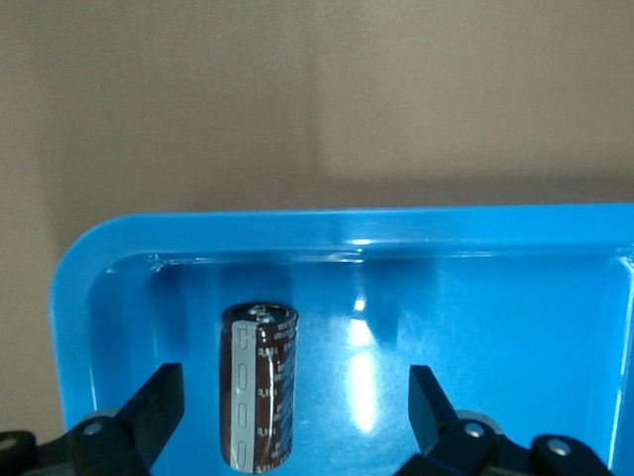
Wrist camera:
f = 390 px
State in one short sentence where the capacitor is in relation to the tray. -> The capacitor is inside the blue tray.
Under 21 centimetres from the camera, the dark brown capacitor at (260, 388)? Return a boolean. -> True
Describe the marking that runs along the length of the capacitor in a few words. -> A light grey stripe with dashes
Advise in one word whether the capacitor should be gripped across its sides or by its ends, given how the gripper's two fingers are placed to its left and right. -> Sides
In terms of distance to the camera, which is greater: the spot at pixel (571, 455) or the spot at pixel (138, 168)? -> The spot at pixel (138, 168).
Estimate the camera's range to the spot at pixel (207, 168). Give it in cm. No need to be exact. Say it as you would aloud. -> Sixteen centimetres.
